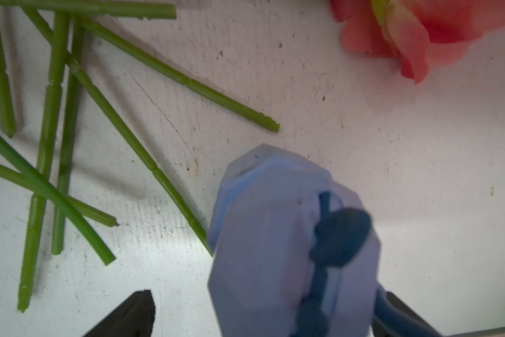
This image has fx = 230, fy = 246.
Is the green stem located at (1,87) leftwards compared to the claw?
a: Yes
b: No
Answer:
a
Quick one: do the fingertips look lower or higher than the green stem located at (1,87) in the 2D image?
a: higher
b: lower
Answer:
b
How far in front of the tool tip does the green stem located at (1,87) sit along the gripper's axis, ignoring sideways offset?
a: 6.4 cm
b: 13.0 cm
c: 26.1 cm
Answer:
a
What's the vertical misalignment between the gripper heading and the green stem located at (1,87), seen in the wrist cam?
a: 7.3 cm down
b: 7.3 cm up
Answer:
b
